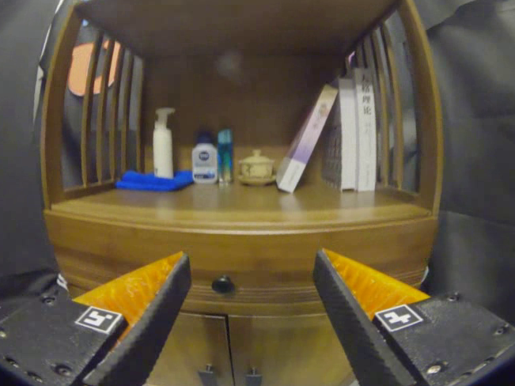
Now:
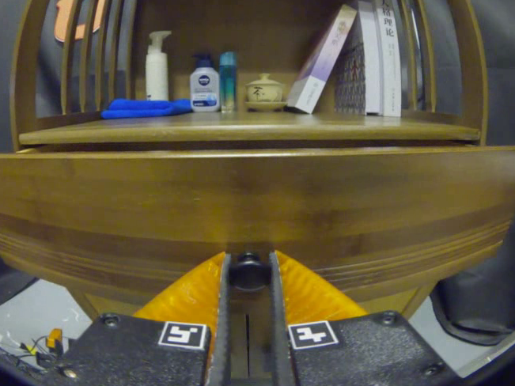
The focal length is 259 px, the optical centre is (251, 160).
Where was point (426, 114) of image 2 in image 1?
[393, 191]
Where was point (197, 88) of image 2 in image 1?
[198, 163]
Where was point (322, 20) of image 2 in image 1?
[309, 95]
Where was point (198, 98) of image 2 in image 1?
[198, 172]
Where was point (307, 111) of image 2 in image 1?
[289, 190]
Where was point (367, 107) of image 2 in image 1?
[343, 185]
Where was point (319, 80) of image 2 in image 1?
[300, 162]
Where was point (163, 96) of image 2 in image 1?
[168, 172]
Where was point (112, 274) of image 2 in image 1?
hidden
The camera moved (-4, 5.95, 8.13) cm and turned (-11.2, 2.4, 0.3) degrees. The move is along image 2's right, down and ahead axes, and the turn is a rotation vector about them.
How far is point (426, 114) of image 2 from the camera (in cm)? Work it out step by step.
Same point in image 1: (393, 191)
Lens distortion: too large to triangulate
Estimated depth ≈ 32.0 cm
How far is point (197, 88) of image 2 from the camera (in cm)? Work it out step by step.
Same point in image 1: (198, 163)
Lens distortion: too large to triangulate
Estimated depth ≈ 51.1 cm
